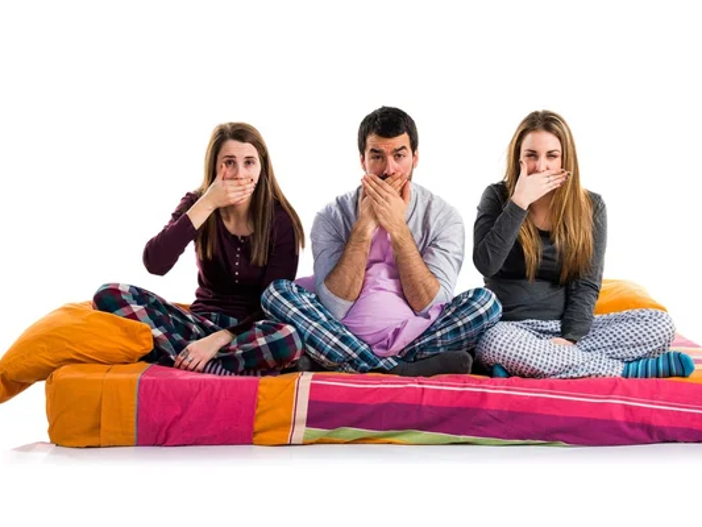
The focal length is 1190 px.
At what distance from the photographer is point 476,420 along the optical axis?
12.9 feet

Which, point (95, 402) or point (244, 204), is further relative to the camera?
point (244, 204)

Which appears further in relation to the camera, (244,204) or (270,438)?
(244,204)

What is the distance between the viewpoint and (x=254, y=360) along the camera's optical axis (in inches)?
165

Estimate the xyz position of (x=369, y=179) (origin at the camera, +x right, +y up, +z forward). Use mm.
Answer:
(69, 311, 4441)

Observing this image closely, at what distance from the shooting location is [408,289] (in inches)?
172

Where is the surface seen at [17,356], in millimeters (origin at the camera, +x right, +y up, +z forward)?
(-1146, -319, 4120)

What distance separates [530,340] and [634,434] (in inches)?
20.1

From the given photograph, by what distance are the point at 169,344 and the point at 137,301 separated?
8.3 inches

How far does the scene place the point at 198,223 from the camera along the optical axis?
14.5 ft

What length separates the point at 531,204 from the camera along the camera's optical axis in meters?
4.66

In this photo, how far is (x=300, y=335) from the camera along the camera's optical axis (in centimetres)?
427

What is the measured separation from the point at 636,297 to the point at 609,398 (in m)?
1.22

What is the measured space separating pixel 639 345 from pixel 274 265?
54.4 inches

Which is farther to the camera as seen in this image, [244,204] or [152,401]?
[244,204]

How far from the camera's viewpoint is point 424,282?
4348 mm

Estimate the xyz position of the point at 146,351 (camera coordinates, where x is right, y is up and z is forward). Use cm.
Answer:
(-73, -31, 428)

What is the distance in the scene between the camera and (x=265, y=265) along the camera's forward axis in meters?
4.56

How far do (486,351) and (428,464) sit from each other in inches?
25.3

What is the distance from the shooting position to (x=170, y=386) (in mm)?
3932

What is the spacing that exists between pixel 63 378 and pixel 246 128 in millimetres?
1217
